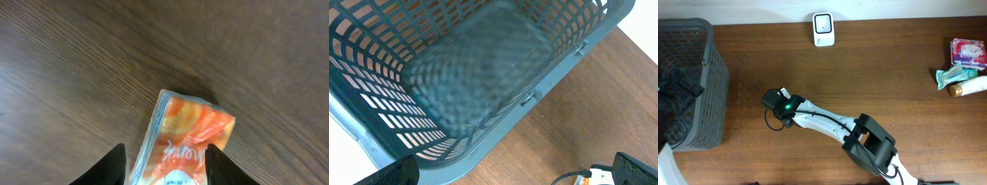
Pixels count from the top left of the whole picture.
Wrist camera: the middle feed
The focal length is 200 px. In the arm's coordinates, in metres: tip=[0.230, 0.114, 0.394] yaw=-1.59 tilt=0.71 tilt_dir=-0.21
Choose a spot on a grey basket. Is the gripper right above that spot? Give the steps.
Grey basket: pixel (474, 76)
Going straight down, the gripper lands at: (489, 147)
Gap right in the image ~ -0.046 m
Gap up in the image ~ 0.174 m
Image right, in the arm's axes = (cos(yaw), sin(yaw)) = (cos(-1.59), sin(-1.59)) = (-0.019, -1.000)
Image up, in the arm's axes = (-sin(yaw), cos(yaw)) = (1.000, -0.019)
Move = gap right * image right + gap up * image up = -0.046 * (-0.019, -1.000) + 0.174 * (1.000, -0.019) = (0.175, 0.043) m
Target = tip + move = (0.230, 0.114) + (0.175, 0.043) = (0.405, 0.157) m
Length of the move = sqrt(0.175**2 + 0.043**2) = 0.180 m
Lined up (within 0.02 m)? 0.180 >= 0.02, so no
